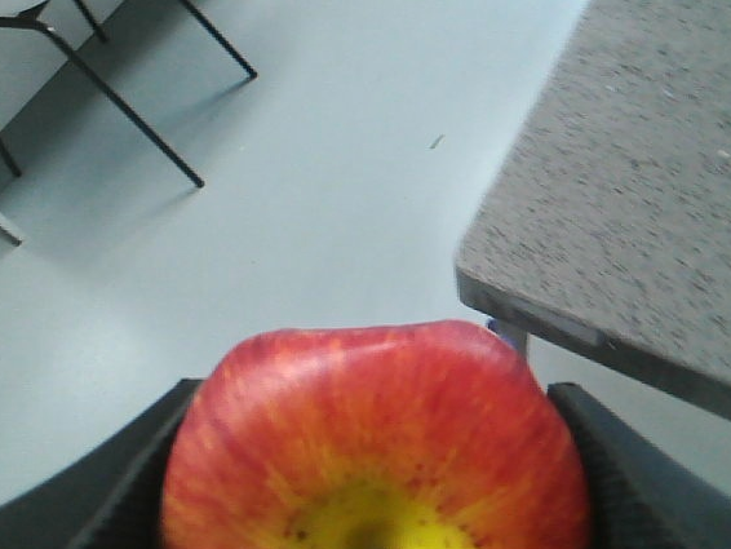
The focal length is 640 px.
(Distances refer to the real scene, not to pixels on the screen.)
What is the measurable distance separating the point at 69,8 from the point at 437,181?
1.120 metres

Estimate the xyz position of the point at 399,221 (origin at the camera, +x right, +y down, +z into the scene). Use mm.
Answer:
(74, -115, 1370)

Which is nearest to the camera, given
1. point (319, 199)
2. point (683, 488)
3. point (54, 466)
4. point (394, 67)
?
point (683, 488)

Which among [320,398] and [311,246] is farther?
[311,246]

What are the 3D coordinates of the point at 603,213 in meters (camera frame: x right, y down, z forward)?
(0.120, -0.031, 0.318)

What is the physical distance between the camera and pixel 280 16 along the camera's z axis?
5.729 ft

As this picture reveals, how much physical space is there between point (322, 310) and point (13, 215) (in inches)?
33.02

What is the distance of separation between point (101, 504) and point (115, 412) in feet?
4.318

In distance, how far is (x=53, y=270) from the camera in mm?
1472

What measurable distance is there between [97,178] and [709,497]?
167.4 centimetres

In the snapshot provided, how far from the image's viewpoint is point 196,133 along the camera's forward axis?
1.593 m

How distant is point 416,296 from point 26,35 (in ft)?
4.135

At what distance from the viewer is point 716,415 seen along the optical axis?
0.292 m

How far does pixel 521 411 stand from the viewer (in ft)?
0.303

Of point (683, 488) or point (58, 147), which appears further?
point (58, 147)

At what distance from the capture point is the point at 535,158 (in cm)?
34.1

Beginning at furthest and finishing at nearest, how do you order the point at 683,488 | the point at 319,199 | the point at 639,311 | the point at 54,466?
the point at 319,199 → the point at 54,466 → the point at 639,311 → the point at 683,488

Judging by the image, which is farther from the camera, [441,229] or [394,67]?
[394,67]

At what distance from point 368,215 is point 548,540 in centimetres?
131.4

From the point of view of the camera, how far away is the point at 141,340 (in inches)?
53.08

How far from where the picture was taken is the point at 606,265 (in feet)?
0.998

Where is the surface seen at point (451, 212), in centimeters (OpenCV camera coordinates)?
(18.4, -13.3, 135.7)

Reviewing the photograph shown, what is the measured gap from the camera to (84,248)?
148.6cm
